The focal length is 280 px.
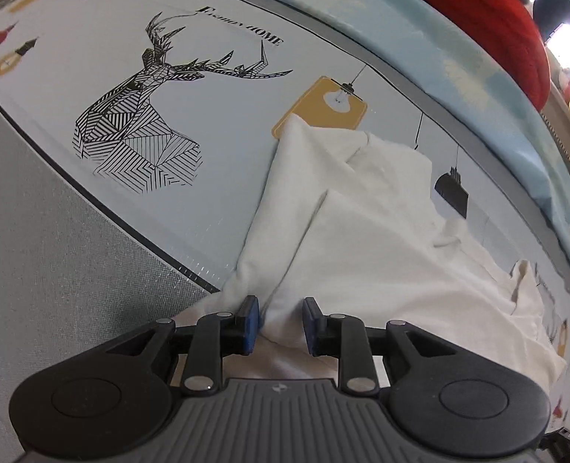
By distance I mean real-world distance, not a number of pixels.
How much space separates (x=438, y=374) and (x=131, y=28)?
15.03 inches

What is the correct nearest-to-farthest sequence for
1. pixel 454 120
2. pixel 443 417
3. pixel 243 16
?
pixel 443 417
pixel 243 16
pixel 454 120

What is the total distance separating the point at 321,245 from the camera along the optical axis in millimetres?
177

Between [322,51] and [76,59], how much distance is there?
283 millimetres

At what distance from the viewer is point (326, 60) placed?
0.28 metres

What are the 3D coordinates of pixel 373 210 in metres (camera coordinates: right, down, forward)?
(0.063, -0.015, 0.194)

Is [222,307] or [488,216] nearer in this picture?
[222,307]

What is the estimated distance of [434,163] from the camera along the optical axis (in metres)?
0.28

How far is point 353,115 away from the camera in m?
0.26

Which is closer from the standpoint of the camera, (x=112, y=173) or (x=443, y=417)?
(x=443, y=417)

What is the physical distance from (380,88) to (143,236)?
30.1 cm

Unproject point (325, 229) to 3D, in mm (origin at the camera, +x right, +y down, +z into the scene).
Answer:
(26, -1, 180)

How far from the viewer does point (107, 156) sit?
6.80 inches

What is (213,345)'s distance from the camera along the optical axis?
79 mm

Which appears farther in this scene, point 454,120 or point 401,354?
point 454,120

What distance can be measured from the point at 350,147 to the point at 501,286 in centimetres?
25.1

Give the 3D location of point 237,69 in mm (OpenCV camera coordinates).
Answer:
(-45, -157, 234)

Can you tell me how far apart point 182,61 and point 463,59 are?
18.94 inches

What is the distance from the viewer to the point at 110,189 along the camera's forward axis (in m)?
0.17

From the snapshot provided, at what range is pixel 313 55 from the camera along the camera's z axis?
10.80 inches

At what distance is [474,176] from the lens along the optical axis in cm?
30.0

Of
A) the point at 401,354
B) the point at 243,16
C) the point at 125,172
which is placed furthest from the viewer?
the point at 243,16

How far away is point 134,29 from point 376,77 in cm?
29.7
